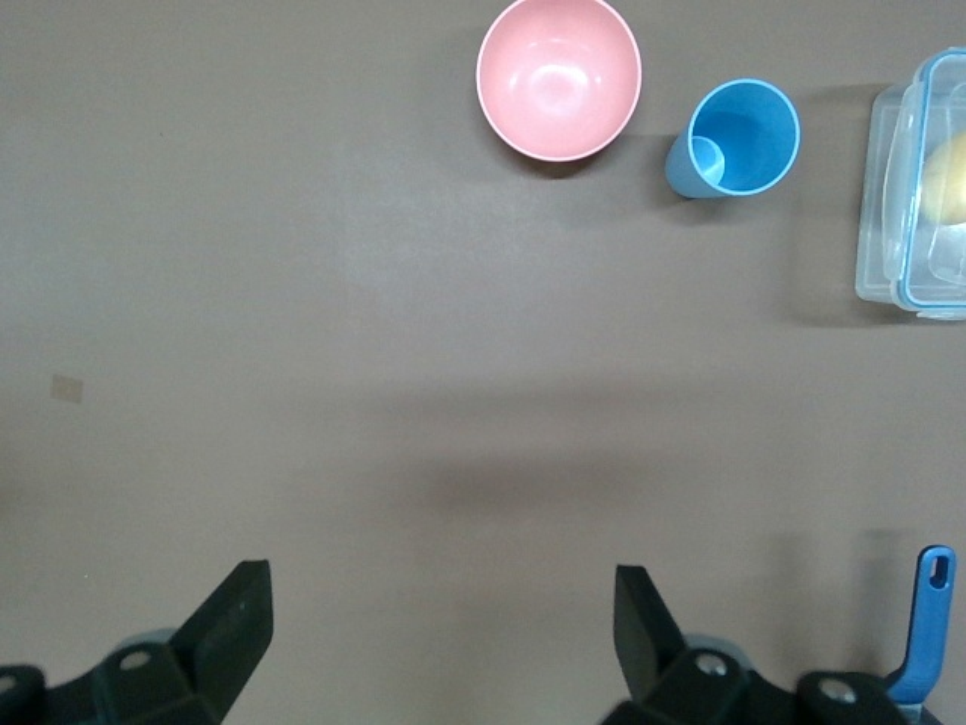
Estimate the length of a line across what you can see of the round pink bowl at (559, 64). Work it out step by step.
True size ≈ 13.5 cm
Edges: (477, 80), (640, 80)
Apparent size = 640 - 477 = 163 px
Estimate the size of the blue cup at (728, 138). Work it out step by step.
True size ≈ 8.7 cm
Edges: (678, 138), (799, 138)
Apparent size = 799 - 678 = 121 px
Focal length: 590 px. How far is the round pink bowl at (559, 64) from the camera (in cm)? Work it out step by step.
Distance = focal length * true size / apparent size = 590 * 13.5 / 163 = 48.9 cm
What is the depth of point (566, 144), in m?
0.516
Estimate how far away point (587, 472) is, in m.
0.573
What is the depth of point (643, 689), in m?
0.117
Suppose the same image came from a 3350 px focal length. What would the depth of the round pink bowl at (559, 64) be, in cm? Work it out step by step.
Distance = focal length * true size / apparent size = 3350 * 13.5 / 163 = 277.5 cm
